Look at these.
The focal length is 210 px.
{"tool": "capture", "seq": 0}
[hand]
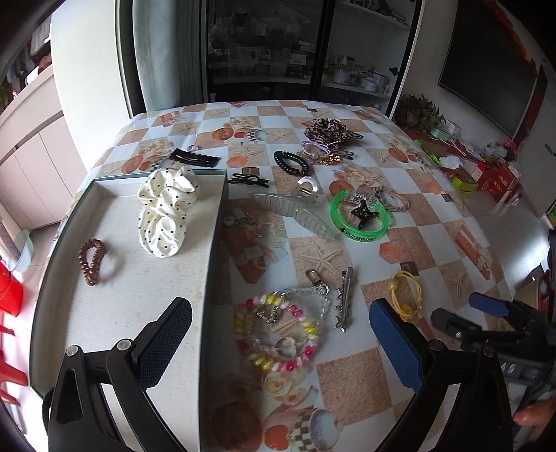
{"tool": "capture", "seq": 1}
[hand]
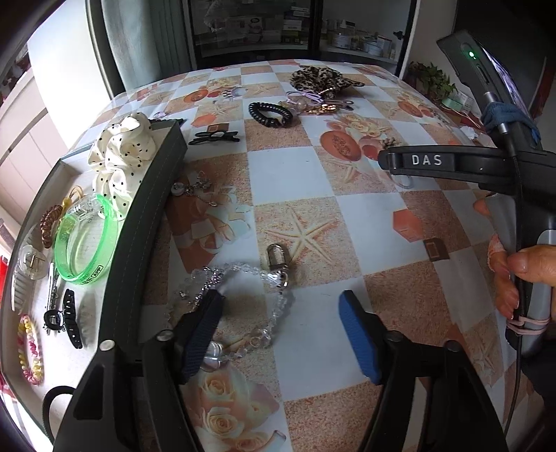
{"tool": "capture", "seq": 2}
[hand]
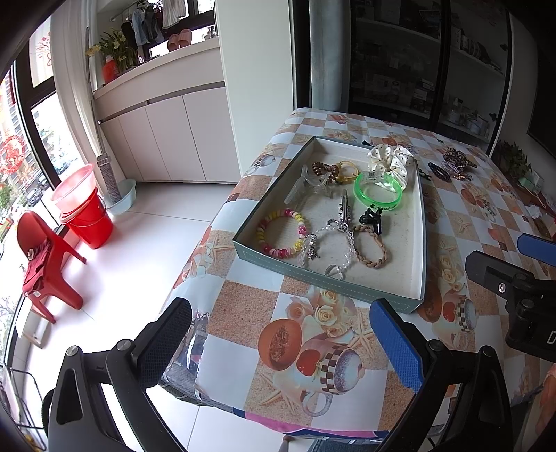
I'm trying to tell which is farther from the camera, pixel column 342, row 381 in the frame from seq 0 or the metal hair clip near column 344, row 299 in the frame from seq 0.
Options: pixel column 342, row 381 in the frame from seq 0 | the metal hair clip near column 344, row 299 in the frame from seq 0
the metal hair clip near column 344, row 299 in the frame from seq 0

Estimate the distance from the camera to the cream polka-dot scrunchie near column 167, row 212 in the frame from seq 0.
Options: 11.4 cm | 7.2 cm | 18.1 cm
18.1 cm

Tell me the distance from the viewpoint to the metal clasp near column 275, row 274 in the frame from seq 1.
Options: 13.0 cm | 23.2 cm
13.0 cm

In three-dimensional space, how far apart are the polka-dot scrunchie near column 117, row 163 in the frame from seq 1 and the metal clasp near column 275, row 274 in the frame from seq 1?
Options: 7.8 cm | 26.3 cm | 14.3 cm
14.3 cm

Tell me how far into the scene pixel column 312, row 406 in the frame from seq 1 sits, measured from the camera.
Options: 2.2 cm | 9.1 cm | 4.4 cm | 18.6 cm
9.1 cm

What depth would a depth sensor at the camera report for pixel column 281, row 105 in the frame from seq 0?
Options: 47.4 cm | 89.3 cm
47.4 cm

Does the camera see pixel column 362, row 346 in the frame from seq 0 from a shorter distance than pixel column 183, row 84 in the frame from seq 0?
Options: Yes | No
Yes

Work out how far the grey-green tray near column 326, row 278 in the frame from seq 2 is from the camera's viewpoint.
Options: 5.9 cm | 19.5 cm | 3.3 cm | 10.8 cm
19.5 cm

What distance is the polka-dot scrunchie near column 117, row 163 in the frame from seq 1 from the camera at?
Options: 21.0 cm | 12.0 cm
12.0 cm

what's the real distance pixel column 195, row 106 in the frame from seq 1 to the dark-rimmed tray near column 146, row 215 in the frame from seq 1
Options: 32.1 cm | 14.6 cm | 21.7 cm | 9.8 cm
21.7 cm

